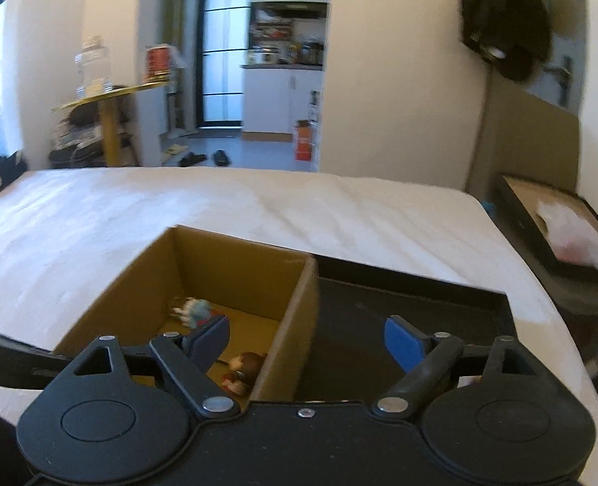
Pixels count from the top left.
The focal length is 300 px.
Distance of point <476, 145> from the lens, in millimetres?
approximately 1371 millimetres
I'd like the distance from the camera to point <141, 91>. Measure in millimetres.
approximately 1396 millimetres
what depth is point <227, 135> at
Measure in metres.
approximately 2.77 metres
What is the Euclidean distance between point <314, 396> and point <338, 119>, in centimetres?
approximately 142 centimetres
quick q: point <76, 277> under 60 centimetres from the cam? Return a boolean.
true
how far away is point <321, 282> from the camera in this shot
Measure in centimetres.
approximately 35 centimetres
